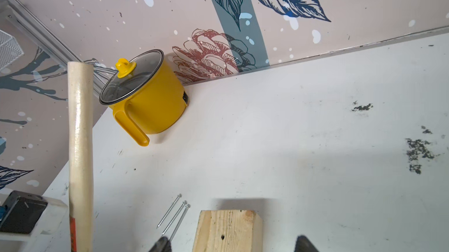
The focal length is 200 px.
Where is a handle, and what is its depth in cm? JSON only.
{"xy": [122, 117], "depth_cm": 38.9}
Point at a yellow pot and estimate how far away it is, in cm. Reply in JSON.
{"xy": [143, 93], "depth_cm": 40.4}
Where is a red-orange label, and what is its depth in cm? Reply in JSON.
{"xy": [72, 228], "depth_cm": 23.8}
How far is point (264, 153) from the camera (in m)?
0.33
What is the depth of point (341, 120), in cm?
31.2
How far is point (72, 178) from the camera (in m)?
0.23
